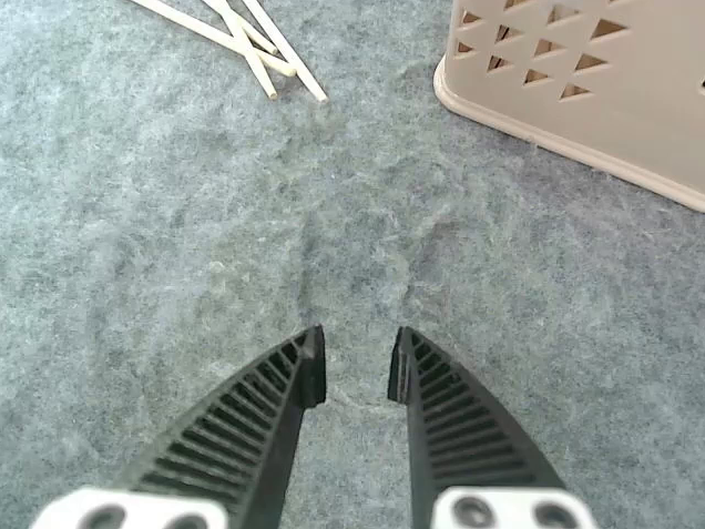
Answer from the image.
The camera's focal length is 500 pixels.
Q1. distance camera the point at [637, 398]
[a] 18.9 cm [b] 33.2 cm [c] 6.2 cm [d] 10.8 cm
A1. [a]

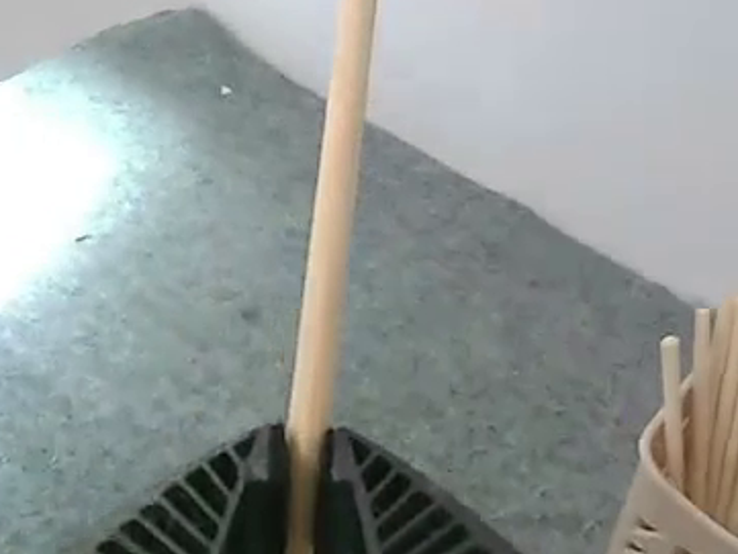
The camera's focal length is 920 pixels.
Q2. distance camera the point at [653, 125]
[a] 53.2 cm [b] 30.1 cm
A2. [a]

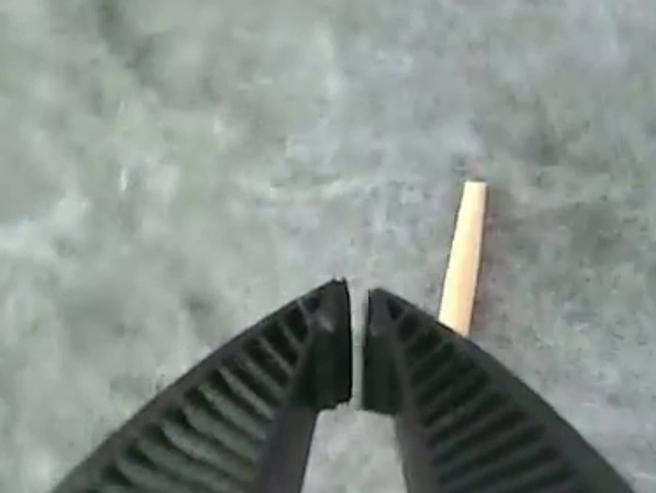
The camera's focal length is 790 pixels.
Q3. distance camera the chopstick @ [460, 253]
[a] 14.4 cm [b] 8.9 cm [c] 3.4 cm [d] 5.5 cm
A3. [a]

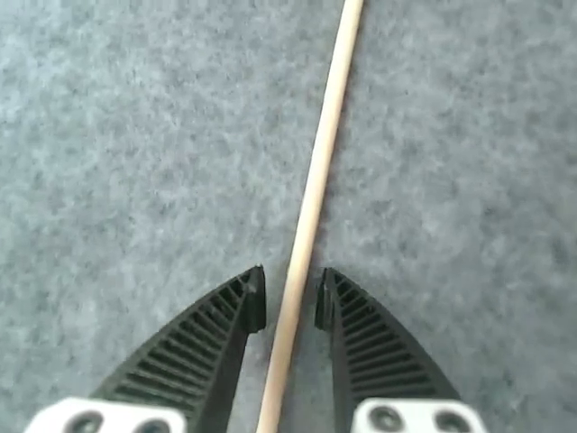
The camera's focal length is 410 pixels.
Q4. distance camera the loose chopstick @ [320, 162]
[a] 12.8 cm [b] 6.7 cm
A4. [a]

